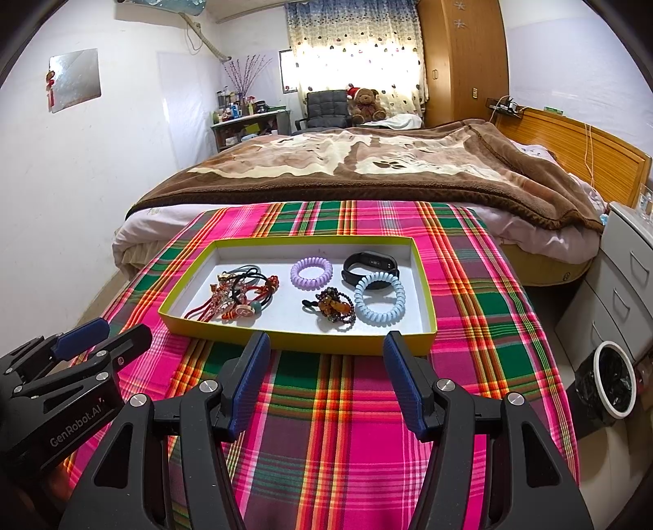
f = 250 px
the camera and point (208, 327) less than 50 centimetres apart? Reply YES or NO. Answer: YES
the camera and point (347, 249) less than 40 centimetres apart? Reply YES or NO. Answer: YES
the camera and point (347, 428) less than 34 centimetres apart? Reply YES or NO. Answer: YES
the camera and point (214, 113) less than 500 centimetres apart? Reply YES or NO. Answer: YES
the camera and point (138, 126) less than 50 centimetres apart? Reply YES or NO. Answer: NO
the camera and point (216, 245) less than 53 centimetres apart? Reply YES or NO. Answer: YES
